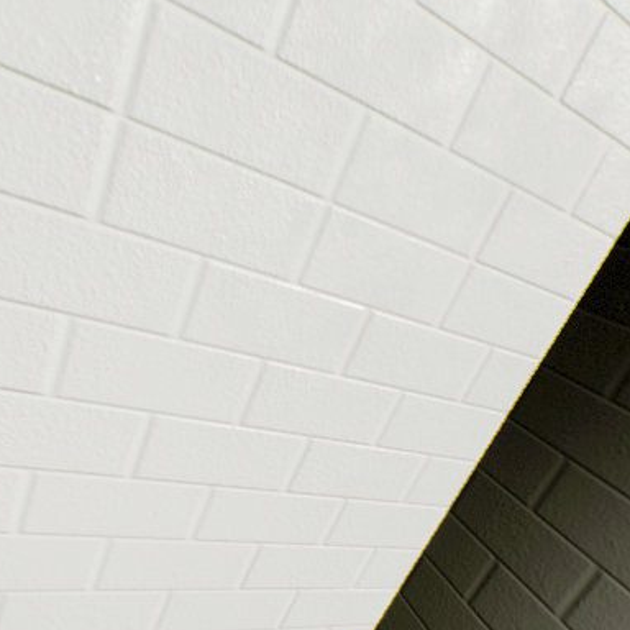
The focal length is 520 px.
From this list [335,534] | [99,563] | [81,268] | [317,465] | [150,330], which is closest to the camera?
[81,268]

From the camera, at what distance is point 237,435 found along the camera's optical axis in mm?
1142

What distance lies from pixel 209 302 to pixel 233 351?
122 mm

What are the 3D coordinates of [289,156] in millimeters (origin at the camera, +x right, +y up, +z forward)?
(-53, 271, 981)

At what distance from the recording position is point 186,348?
39.8 inches

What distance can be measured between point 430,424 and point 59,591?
1012 millimetres

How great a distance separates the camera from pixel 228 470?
1.17 metres

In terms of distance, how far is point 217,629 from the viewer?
4.42 ft

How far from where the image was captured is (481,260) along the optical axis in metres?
1.28

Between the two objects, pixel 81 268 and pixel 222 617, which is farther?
pixel 222 617

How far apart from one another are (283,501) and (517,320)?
0.74 m

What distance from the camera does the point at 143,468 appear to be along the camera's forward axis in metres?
1.06

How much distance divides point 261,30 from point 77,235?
431 millimetres

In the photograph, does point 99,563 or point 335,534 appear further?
point 335,534

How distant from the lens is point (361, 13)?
959mm

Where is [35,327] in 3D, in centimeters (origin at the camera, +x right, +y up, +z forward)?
(-49, -2, 86)

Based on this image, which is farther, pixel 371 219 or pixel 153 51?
pixel 371 219

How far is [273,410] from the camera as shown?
3.82ft

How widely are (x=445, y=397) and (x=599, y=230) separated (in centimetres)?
53

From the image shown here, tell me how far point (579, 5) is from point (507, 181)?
0.31 m

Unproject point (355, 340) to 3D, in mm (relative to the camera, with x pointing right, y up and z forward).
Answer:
(82, -64, 1198)

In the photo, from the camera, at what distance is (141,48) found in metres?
0.81

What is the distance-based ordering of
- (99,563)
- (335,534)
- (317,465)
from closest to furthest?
(99,563) → (317,465) → (335,534)
